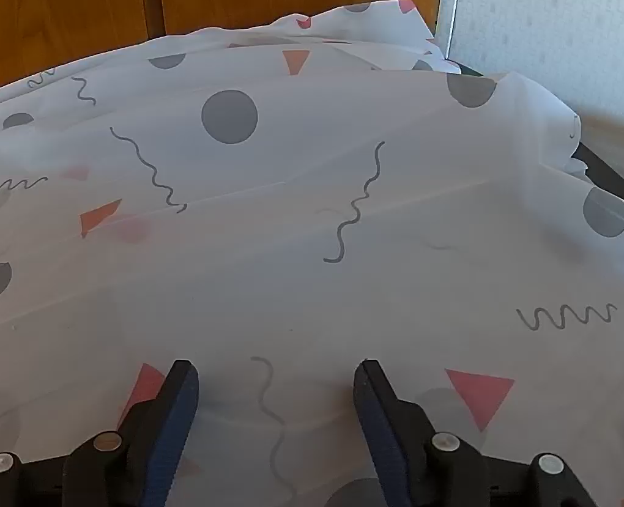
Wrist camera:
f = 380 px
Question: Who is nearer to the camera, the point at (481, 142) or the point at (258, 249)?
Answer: the point at (258, 249)

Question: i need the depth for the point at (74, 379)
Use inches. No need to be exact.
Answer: 4 in

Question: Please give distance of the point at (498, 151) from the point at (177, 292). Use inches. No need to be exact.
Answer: 7 in

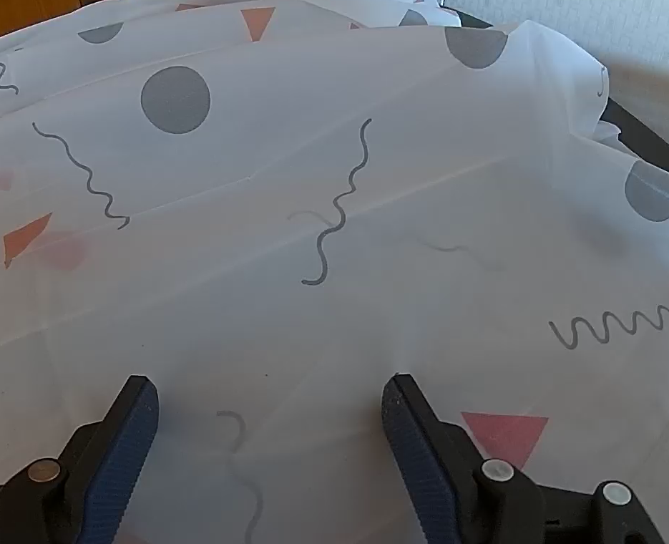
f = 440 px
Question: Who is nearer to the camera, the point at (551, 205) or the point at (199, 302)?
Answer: the point at (199, 302)

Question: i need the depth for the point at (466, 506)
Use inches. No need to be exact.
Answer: 3 in

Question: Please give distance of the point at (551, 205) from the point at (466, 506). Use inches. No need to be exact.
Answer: 6 in

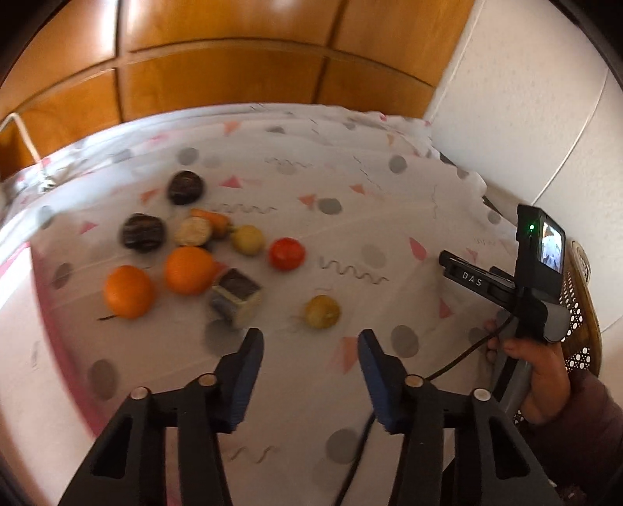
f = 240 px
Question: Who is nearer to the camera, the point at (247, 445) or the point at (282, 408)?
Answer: the point at (247, 445)

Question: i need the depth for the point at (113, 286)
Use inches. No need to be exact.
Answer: 5 in

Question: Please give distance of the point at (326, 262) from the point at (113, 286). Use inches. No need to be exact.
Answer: 7 in

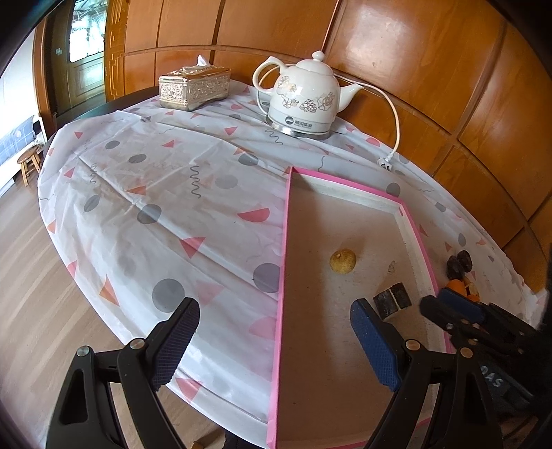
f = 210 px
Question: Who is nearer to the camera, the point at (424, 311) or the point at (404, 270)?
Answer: the point at (424, 311)

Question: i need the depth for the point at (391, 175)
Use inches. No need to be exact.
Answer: 13 in

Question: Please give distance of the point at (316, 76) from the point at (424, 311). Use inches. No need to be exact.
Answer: 17 in

